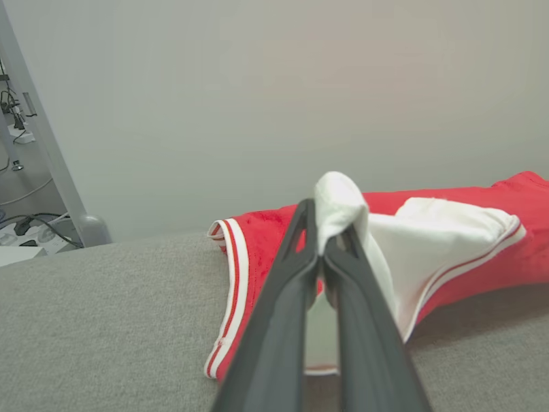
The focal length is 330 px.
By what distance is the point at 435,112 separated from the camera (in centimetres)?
52.0

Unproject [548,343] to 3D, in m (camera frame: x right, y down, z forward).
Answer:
(0.185, 0.094, 0.207)

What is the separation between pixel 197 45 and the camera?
1.461 ft

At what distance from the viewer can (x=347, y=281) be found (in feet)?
0.243

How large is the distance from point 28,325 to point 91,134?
1.062ft

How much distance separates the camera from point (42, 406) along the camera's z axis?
21.5cm

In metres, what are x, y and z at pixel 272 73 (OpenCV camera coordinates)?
(-0.003, -0.192, 0.472)

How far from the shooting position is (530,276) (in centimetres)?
20.2

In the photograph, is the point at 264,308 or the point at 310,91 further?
the point at 310,91

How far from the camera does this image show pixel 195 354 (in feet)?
0.760

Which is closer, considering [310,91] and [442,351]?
[442,351]

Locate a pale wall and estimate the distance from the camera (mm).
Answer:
(347,55), 461 mm

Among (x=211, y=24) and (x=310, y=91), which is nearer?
(x=211, y=24)

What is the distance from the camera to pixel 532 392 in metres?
0.185

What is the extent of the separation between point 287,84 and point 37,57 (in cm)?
33.6

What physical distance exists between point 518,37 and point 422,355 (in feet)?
1.696

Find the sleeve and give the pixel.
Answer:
[436, 239]

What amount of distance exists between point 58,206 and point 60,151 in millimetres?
700

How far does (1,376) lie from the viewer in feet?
0.775
